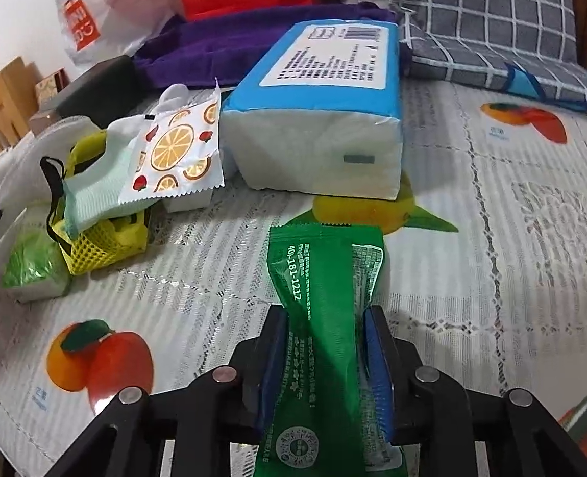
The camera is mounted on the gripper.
Which is closer to the camera if you compare point (257, 172) and point (455, 100)?
point (257, 172)
Compute the depth of point (173, 300) in camera coordinates. In centimetres, please.
approx. 14.6 cm
which of point (557, 267) and point (494, 216) does the camera see from farther away
point (494, 216)
Depth reading at point (304, 403)? In centimetres, please.
approx. 9.3 cm
